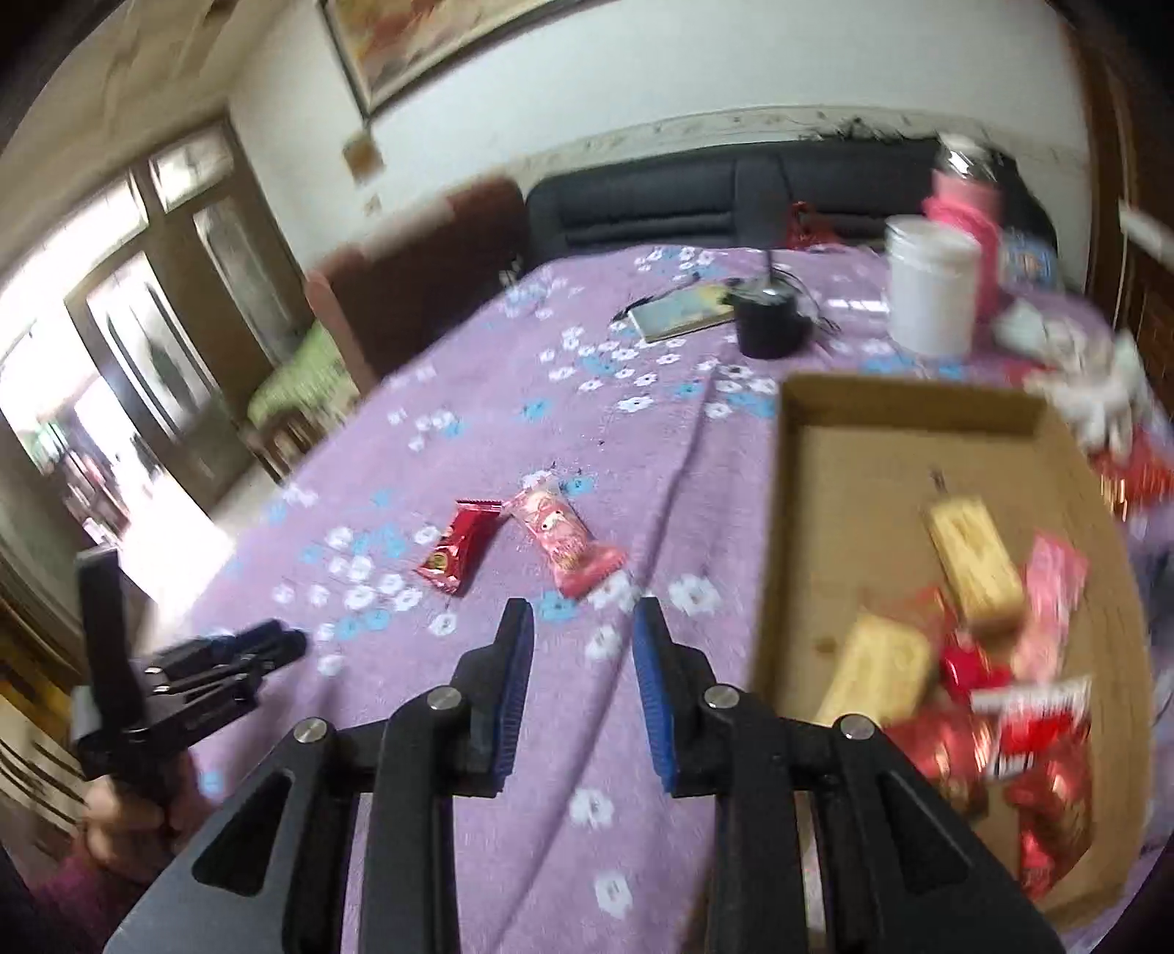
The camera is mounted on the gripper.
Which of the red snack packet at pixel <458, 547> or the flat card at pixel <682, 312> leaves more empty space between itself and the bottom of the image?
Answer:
the flat card
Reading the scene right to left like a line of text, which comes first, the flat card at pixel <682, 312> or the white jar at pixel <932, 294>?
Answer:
the white jar
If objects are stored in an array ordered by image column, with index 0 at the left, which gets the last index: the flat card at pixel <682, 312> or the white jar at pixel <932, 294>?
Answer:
the white jar
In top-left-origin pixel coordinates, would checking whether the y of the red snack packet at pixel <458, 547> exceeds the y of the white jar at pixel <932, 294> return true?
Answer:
yes
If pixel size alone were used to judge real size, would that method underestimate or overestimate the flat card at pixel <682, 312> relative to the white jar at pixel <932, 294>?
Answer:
underestimate
